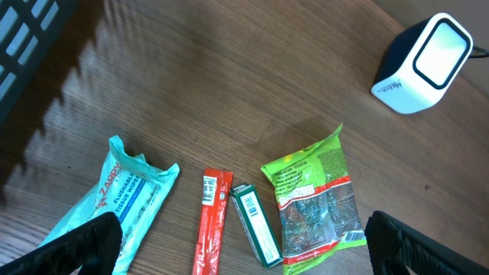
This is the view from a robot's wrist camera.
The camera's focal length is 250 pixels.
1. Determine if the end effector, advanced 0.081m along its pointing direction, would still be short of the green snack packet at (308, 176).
yep
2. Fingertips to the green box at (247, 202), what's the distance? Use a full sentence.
The gap between the jaw tips and the green box at (247, 202) is about 0.187m.
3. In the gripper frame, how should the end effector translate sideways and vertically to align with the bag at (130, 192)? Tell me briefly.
Move 0.112m to the left and 0.082m down.
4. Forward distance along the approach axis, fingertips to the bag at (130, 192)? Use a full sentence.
Along where the gripper points, the separation between its tips and the bag at (130, 192) is 0.122m.
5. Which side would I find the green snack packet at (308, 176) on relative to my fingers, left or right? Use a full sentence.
Relative to the end effector, the green snack packet at (308, 176) falls on the right.
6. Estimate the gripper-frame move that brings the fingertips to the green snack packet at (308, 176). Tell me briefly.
It's 0.077m to the right, 0.103m down and 0.181m forward.
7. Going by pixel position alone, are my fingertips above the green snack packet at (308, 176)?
Nope.
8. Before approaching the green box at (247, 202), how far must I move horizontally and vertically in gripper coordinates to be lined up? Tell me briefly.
It's 0.003m to the right and 0.114m down.
